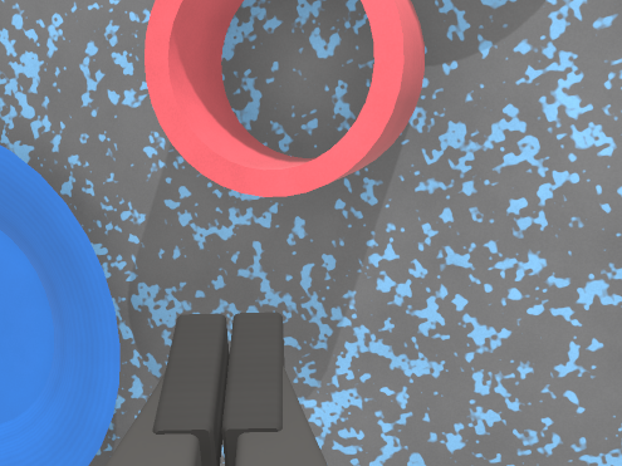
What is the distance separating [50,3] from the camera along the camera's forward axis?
32.5 centimetres

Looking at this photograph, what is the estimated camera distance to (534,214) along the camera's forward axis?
0.28 m

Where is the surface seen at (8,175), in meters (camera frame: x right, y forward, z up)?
(-0.141, 0.333, 0.027)

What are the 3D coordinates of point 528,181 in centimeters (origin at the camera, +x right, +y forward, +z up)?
(8.3, 28.0, 2.0)

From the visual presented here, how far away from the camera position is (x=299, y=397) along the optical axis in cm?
32.5

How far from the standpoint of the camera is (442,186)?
289mm

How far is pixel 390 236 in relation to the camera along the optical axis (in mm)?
299

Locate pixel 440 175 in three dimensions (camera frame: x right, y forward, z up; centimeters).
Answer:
(5.1, 28.9, 2.3)

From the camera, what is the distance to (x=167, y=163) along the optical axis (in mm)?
322

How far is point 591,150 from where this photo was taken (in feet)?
0.89

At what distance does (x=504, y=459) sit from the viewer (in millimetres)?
303

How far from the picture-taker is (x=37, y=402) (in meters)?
0.36
